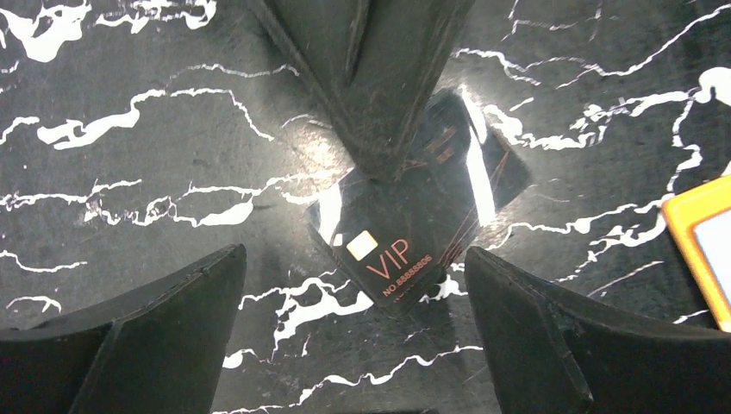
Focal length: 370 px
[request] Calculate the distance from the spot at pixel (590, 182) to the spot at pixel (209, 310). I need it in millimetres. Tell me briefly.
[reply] About 172 mm, straight-line.
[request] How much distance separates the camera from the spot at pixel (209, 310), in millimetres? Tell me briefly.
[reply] 115 mm from the camera.
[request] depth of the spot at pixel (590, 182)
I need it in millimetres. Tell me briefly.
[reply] Maybe 174 mm.
